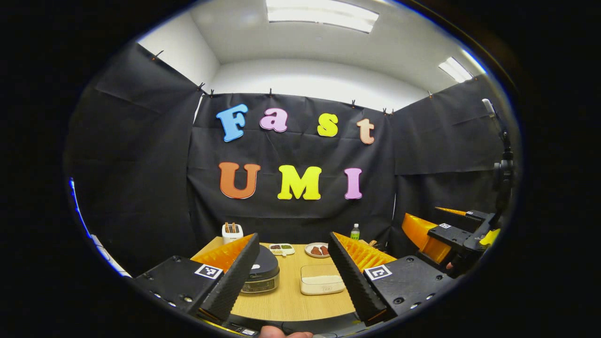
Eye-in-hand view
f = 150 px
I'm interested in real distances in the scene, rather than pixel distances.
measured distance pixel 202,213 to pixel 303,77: 201.3 centimetres
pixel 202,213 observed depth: 96.9 centimetres
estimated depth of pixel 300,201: 112.7 centimetres
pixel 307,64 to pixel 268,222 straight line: 228.1 centimetres
